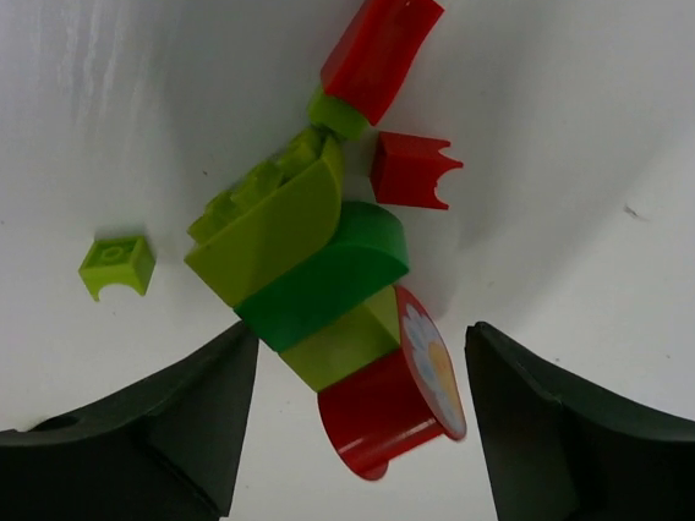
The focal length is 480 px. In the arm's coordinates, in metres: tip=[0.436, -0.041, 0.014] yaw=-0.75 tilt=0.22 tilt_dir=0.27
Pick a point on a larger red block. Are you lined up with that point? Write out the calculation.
Larger red block: pixel (364, 72)
Going straight down, the gripper lands at: (359, 331)
Gap right in the picture ≈ 0.004 m
Gap up in the picture ≈ 0.072 m
Picture right, in the arm's axes = (cos(yaw), sin(yaw)) = (cos(-0.75), sin(-0.75)) = (0.732, -0.682)
Picture up, in the arm's axes = (-sin(yaw), cos(yaw)) = (0.682, 0.732)
Move = gap right × picture right + gap up × picture up = 0.004 × (0.732, -0.682) + 0.072 × (0.682, 0.732) = (0.052, 0.050) m
Goal = tip + move = (0.436, -0.041) + (0.052, 0.050) = (0.488, 0.009) m
Length of the move = √(0.052² + 0.050²) = 0.072 m
Lined up (within 0.02 m)? 0.072 ≥ 0.02, so no
